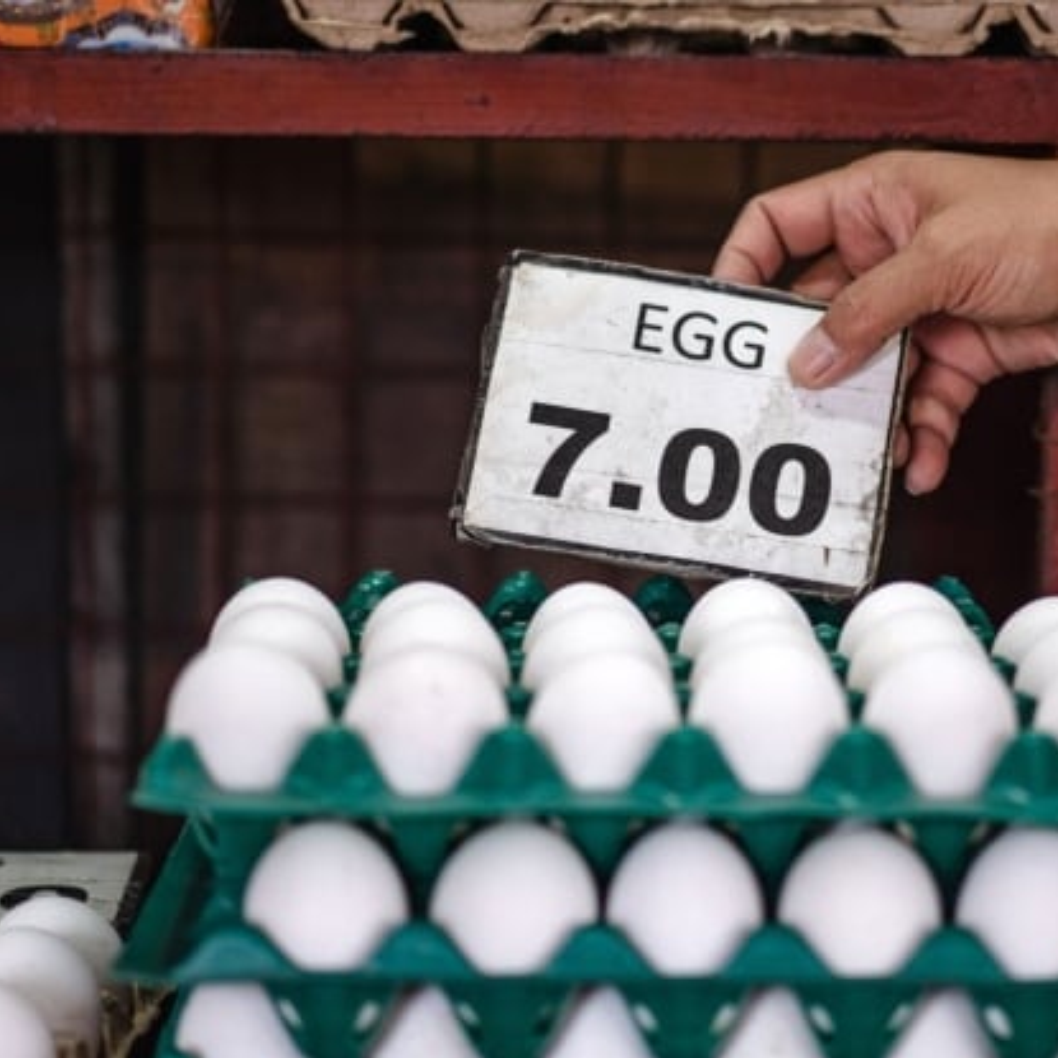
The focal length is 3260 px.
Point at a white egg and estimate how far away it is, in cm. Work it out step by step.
Position in the image: (325, 896)
Endpoints: (248, 883), (406, 908)
Span in pixels = √((406 − 248)² + (908 − 883)²) = 160 px
True span ≈ 4.0 cm
Depth = focal length × true span ÷ span in pixels = 3260 × 4.0 ÷ 160 = 81.5 cm
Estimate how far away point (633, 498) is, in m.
1.003
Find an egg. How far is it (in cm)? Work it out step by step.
Position in the image: (771, 715)
Endpoints: (702, 679), (832, 745)
Span in pixels = √((832 − 702)² + (745 − 679)²) = 146 px
True span ≈ 3.7 cm
Depth = focal length × true span ÷ span in pixels = 3260 × 3.7 ÷ 146 = 82.6 cm
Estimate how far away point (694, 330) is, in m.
1.008
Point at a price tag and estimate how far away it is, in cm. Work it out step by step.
Position in the image: (674, 432)
Endpoints: (485, 376), (888, 488)
Span in pixels = √((888 − 485)² + (488 − 376)²) = 418 px
True span ≈ 12.9 cm
Depth = focal length × true span ÷ span in pixels = 3260 × 12.9 ÷ 418 = 100.6 cm
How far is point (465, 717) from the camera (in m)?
0.830
